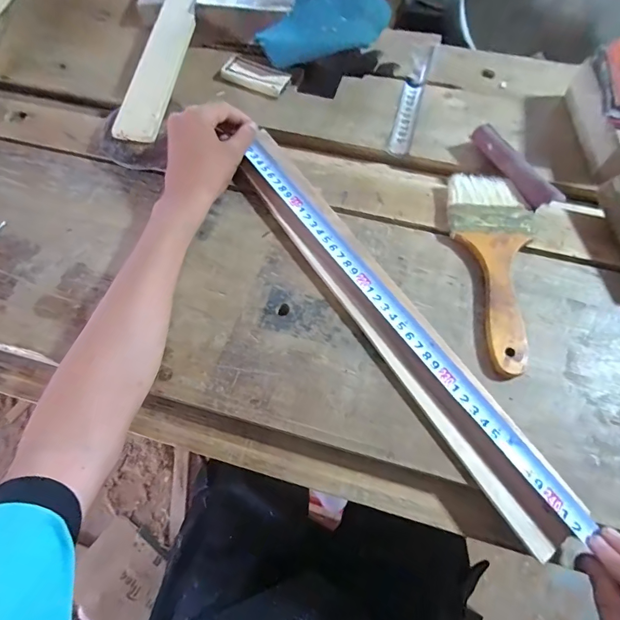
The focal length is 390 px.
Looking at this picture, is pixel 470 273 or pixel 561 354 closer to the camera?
pixel 561 354

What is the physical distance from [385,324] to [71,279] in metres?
0.271

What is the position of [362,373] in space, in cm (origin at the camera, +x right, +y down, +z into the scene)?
(4.0, 4.9, 29.9)

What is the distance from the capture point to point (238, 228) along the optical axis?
13.95 inches

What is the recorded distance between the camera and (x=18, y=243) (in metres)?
0.352

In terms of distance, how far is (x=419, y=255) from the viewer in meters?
0.344

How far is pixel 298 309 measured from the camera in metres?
0.322

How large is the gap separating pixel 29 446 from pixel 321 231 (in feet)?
0.853

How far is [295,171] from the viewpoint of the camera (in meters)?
0.380

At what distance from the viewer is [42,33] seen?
0.468 m

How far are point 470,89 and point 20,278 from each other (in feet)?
1.627

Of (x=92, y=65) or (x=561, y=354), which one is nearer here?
(x=561, y=354)

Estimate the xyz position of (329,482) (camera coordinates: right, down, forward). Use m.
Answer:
(0.014, 0.126, 0.281)

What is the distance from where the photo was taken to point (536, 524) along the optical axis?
0.815ft

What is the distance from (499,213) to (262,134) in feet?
0.783

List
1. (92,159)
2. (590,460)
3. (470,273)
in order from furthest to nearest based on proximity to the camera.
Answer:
(92,159) → (470,273) → (590,460)

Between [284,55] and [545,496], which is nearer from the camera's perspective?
[545,496]

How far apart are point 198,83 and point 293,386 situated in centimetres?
37.0

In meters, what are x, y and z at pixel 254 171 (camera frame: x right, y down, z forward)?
(-0.053, -0.132, 0.372)

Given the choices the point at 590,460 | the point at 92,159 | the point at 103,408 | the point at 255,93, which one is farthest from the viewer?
the point at 255,93

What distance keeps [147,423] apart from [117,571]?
948 millimetres

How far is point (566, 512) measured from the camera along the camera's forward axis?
249mm

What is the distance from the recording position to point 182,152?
13.03 inches
